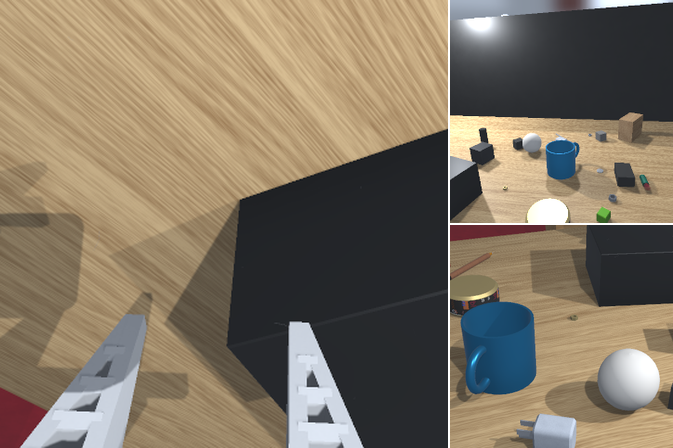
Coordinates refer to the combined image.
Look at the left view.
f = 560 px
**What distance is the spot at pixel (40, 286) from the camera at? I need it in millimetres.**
340mm

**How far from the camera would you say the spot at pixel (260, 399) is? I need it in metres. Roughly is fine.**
0.41m

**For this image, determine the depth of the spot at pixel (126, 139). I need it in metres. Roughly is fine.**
0.26m

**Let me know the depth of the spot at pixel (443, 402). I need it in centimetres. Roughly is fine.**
23cm

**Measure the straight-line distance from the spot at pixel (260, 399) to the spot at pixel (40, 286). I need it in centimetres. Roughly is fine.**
18cm

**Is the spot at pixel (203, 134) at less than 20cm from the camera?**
no

